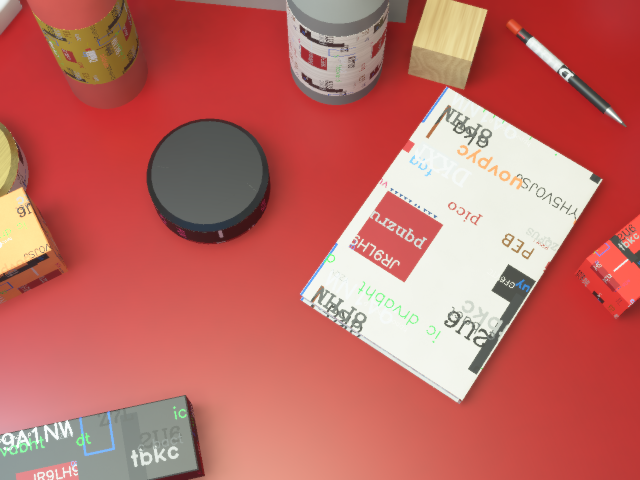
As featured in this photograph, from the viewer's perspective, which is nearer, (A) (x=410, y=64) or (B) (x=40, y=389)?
(B) (x=40, y=389)

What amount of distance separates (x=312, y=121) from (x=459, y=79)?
112mm

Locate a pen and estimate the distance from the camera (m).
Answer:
(562, 70), 0.779 m

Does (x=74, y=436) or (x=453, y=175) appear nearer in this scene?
(x=74, y=436)

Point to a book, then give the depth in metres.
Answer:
(451,243), 0.728 metres

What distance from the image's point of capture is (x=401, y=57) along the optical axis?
0.79 meters

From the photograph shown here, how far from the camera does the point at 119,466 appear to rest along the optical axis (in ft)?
2.15

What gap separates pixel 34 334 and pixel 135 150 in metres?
0.15

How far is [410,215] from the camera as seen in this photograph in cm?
73.4

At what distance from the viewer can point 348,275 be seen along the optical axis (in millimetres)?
720

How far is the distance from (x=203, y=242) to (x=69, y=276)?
0.10 metres

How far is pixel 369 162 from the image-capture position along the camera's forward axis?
0.76 metres

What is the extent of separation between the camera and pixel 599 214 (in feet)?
2.46

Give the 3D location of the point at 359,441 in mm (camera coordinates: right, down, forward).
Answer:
(26, 135, 699)

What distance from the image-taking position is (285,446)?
2.290 feet

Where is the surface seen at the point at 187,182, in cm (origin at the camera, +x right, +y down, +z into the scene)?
(-9.1, -4.0, 72.1)

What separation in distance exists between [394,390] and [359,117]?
20.5 cm

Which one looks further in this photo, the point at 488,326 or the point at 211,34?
the point at 211,34

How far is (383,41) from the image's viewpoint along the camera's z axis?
733mm
